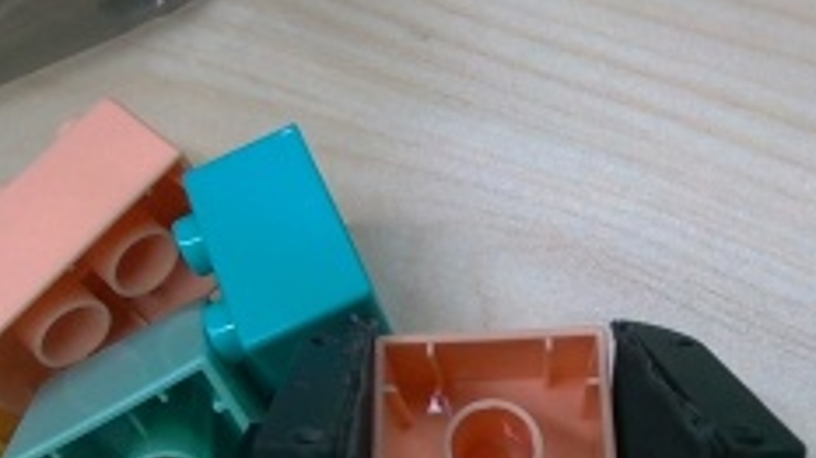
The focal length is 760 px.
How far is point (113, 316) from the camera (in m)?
0.128
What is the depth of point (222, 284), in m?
0.105
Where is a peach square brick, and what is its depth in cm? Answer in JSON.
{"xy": [495, 445], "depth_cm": 9.6}
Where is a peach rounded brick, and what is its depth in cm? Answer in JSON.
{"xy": [64, 246], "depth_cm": 11.1}
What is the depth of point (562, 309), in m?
0.131
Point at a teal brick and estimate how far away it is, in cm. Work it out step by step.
Pixel: (278, 253)
Edge pixels: (218, 284), (346, 225)
Span in the image = sqrt((346 - 218)^2 + (284 - 225)^2) = 141 px
True span ≈ 1.9 cm
Depth = focal length * true span / span in the image = 760 * 1.9 / 141 = 10.2 cm
